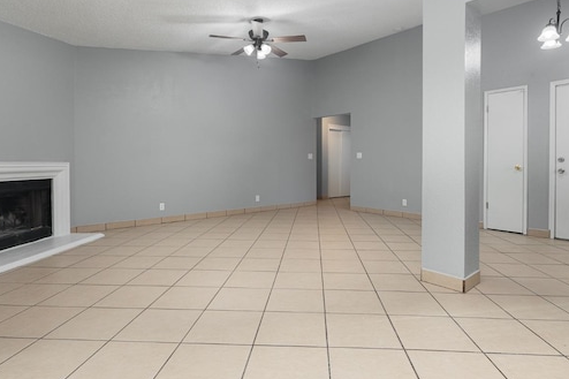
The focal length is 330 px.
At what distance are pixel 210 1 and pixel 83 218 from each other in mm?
3885

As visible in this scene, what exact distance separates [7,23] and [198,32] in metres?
2.36

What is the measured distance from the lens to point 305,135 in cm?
751

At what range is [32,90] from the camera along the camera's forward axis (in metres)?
4.62

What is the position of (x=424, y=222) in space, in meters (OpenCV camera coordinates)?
(1.26, 0.29, 2.94)

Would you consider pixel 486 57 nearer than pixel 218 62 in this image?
Yes

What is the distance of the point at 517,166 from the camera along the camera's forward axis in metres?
4.67

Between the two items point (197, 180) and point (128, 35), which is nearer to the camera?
point (128, 35)

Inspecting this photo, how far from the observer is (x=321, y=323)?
2.26m

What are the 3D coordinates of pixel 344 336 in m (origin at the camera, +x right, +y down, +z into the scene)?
(0.37, 0.90, 2.08)

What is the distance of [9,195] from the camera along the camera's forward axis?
14.4 ft

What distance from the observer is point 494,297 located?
2.61 meters

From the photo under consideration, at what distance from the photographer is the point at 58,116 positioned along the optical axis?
5.07 m

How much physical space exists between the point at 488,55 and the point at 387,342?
4772 millimetres

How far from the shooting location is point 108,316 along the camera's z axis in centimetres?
246

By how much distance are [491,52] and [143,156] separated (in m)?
5.87

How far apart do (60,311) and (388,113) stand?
5.68 metres

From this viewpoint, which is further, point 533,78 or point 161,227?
point 161,227

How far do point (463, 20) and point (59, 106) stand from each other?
17.9 feet

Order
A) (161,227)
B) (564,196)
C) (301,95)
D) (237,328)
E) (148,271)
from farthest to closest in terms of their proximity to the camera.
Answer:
(301,95) → (161,227) → (564,196) → (148,271) → (237,328)

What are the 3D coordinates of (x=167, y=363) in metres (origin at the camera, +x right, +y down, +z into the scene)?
(-0.62, 0.92, 1.87)

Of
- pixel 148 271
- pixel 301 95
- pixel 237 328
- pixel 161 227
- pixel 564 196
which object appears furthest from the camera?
pixel 301 95

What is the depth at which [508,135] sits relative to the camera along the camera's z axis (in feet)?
15.5
